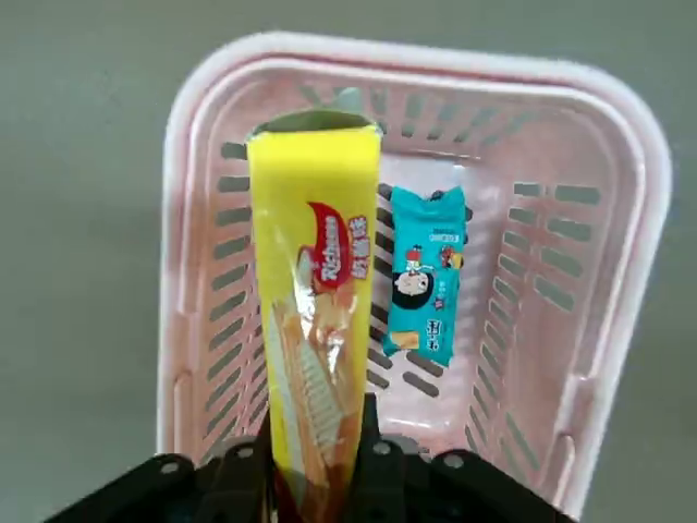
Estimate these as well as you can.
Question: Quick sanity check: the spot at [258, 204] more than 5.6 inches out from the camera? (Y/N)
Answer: N.

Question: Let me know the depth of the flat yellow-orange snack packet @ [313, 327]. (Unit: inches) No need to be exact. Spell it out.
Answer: Four inches.

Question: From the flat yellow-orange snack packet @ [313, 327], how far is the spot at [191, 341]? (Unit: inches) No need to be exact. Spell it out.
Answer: Five inches.

